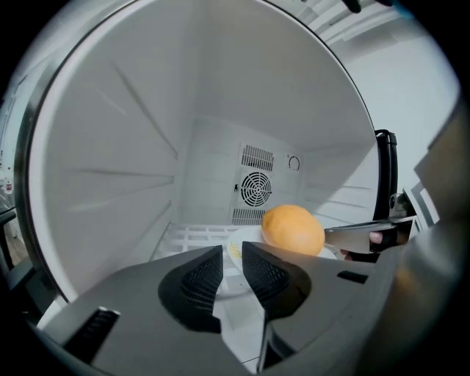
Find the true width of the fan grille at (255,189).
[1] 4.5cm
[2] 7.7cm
[2] 7.7cm
